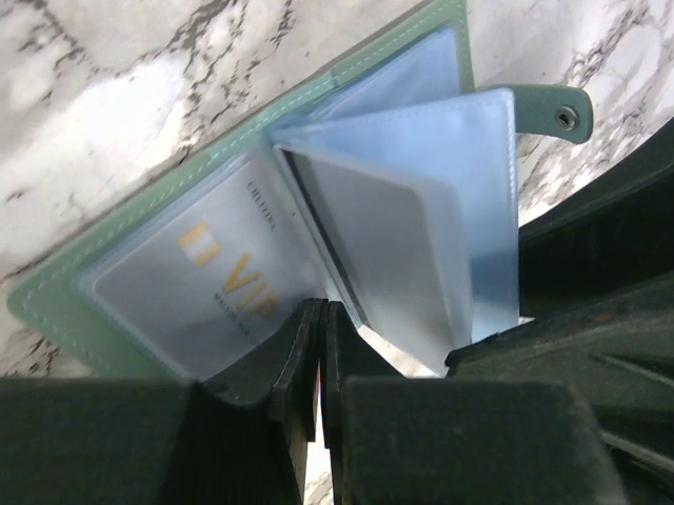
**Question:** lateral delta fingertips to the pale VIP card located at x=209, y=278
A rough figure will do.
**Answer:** 3 cm to the left.

